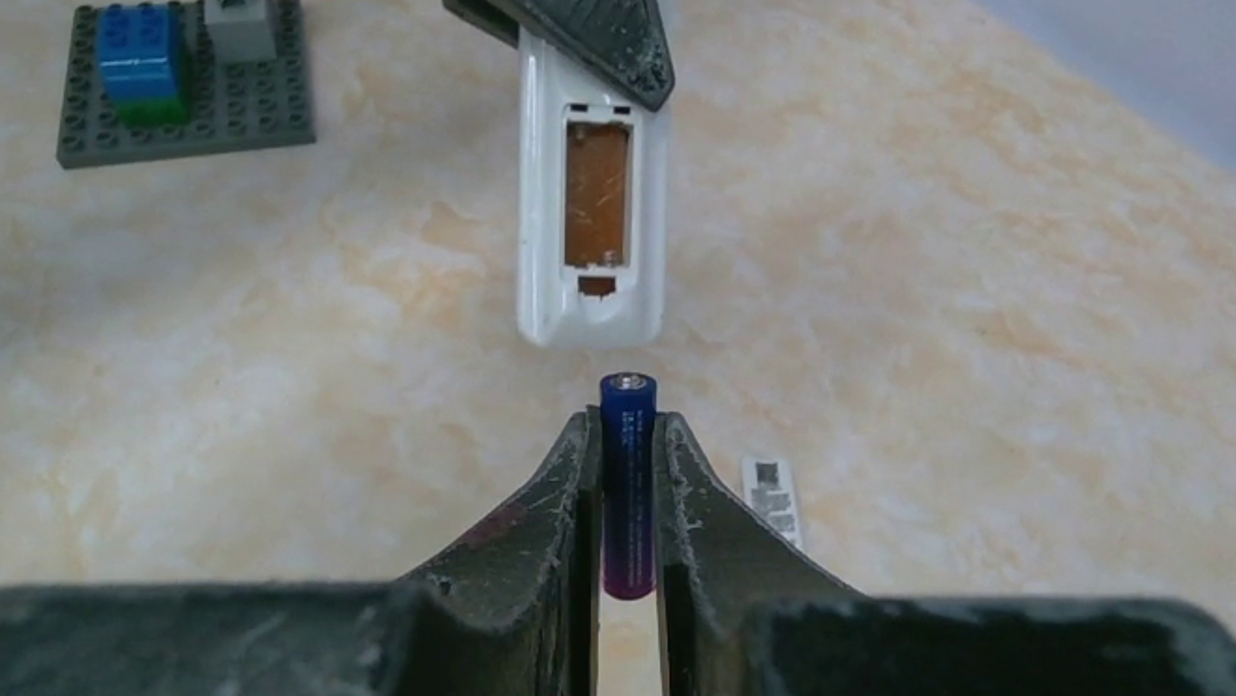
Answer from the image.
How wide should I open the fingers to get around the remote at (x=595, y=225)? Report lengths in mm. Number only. 46
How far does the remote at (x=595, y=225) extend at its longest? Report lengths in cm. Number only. 8.6
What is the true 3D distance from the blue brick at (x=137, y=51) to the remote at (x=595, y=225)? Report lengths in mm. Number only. 315
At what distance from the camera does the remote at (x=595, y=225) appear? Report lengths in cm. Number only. 25.7
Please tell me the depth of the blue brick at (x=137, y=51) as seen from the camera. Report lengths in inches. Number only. 16.3
